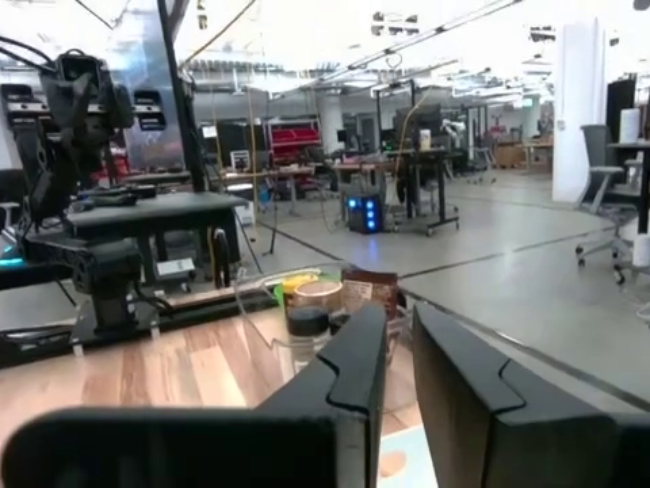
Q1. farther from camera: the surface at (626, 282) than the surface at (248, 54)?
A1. No

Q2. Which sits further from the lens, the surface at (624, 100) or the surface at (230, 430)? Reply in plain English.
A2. The surface at (624, 100), it's more distant.

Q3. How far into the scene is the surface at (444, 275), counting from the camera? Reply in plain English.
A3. Looks like 372 centimeters.

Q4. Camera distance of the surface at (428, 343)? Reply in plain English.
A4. It's about 9 centimeters away.

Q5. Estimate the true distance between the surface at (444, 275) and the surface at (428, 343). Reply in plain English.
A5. Approximately 378 centimeters.

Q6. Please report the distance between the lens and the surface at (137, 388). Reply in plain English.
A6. Looks like 57 centimeters.

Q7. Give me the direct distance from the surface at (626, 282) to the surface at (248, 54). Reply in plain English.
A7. Looks like 500 centimeters.

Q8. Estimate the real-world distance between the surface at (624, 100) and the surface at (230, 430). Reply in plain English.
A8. About 413 centimeters.

